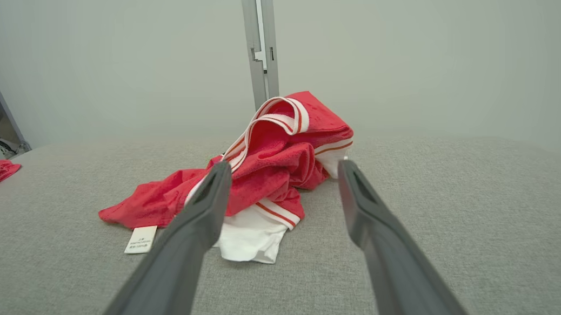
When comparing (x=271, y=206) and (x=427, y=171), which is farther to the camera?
(x=427, y=171)

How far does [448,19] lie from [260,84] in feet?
1.689

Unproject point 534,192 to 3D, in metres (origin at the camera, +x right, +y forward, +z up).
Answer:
(0.313, 0.326, -0.043)

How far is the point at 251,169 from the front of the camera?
9.89 inches

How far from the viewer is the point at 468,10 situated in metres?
0.626

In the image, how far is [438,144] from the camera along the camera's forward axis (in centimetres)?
45.3

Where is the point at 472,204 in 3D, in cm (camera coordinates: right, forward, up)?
(22.2, 31.0, -5.5)

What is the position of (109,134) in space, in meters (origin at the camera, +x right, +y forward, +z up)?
(-0.631, 0.957, 0.086)

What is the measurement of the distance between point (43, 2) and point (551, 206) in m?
1.264

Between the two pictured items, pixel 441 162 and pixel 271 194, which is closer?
pixel 271 194

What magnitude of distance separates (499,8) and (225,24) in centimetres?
68.7

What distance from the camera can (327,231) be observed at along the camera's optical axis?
0.285 metres

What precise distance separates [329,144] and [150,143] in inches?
15.35

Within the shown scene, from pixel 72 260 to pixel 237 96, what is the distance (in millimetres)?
627

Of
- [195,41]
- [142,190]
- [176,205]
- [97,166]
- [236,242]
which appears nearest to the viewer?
[236,242]

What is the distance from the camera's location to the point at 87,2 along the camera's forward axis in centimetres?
74.2

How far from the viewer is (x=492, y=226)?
27.8 centimetres

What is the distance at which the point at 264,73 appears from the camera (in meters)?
0.775

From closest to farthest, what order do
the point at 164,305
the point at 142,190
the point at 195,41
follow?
the point at 164,305, the point at 142,190, the point at 195,41

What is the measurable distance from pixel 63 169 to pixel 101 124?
1.880 feet

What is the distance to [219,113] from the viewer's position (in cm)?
85.5

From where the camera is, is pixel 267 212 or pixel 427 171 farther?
pixel 427 171

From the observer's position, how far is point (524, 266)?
0.776 ft
